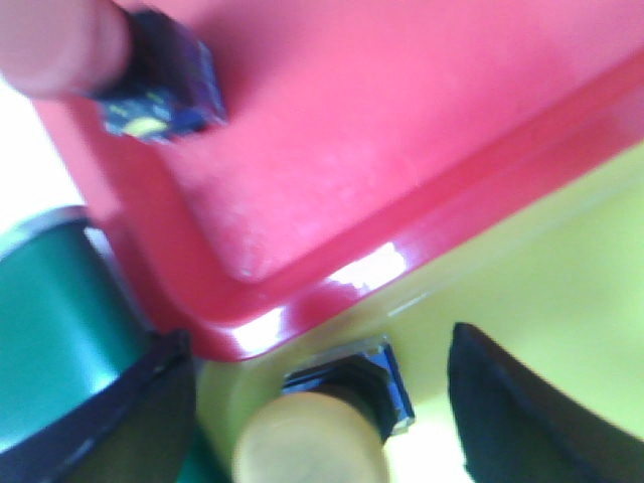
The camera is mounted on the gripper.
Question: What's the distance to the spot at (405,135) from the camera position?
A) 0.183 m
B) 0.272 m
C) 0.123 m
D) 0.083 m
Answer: A

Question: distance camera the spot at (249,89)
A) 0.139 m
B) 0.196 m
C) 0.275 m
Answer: B

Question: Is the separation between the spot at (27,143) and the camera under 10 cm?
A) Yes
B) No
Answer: B

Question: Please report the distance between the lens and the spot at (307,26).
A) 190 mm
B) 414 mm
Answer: A

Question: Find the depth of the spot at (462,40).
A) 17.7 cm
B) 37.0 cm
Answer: A

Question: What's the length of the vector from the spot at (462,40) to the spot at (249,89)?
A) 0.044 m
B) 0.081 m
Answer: B

